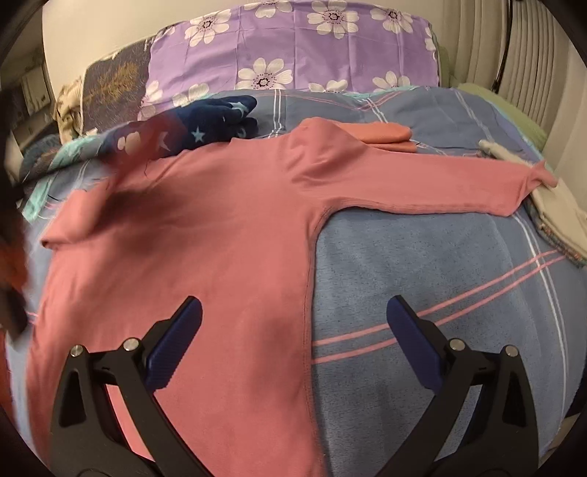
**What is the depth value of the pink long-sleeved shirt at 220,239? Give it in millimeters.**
209

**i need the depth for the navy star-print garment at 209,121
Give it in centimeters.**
32.4

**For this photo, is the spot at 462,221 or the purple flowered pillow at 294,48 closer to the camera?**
spot at 462,221

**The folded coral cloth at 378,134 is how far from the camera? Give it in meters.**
0.309

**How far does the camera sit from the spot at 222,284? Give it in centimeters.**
17.8

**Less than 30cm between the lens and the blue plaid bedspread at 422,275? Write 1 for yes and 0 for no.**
1

